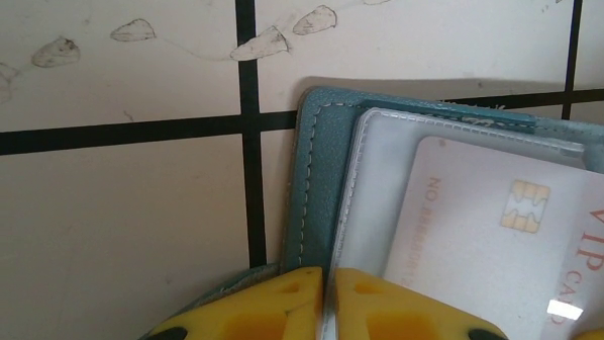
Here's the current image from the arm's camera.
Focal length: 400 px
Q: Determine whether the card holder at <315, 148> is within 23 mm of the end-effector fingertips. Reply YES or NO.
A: NO
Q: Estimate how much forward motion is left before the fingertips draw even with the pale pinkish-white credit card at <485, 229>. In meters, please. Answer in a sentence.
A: The axial distance from the jaws to the pale pinkish-white credit card at <485, 229> is 0.006 m.
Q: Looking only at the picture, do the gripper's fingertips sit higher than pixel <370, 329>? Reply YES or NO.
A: YES.
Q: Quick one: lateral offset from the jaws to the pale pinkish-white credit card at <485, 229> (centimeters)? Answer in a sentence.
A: With respect to the gripper tips, the lateral displacement of the pale pinkish-white credit card at <485, 229> is 3.7 cm to the right.
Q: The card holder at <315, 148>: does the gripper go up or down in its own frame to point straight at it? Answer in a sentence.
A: To aim directly at the card holder at <315, 148>, the end effector must shift, in its own frame, up.
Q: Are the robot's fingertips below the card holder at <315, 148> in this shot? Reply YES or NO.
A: YES.
